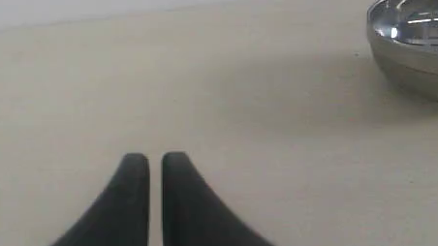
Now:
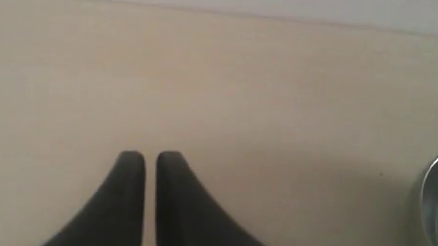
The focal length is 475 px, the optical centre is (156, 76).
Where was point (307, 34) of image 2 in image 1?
[285, 5]
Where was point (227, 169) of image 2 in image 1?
[234, 74]
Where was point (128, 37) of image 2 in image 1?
[148, 30]
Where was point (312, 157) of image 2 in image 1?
[300, 57]
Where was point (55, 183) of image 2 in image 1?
[103, 103]
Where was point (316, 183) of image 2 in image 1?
[306, 68]
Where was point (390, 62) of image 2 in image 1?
[352, 6]
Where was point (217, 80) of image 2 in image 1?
[219, 37]
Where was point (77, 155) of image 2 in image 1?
[117, 88]
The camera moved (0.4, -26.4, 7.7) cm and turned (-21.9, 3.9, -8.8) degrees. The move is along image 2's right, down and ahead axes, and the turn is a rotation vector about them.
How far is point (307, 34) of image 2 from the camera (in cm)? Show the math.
Match in image 1: (285, 5)
Lens distortion: small
Without the rotation = (285, 5) rotated by (21.9, -3.9, 8.8) degrees = (291, -176)
Disparity in y = -176 - 34 = -210 px
Pixels from centre = -176 - 76 = -252 px
Depth = (focal length · move down - pixels from centre · move ahead) / disparity = (475 · (-26.4) - (-252) · 7.7) / (-210) = (-12540 - (-1940.4)) / (-210) = -10599.6 / (-210) = 50.5 cm
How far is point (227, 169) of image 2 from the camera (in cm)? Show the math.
Match in image 1: (234, 74)
Lens distortion: small
Without the rotation = (234, 74) rotated by (21.9, -3.9, 8.8) degrees = (219, -105)
Disparity in y = -105 - 169 = -274 px
Pixels from centre = -105 - 76 = -181 px
Depth = (focal length · move down - pixels from centre · move ahead) / disparity = (475 · (-26.4) - (-181) · 7.7) / (-274) = (-12540 - (-1393.7)) / (-274) = -11146.3 / (-274) = 40.7 cm
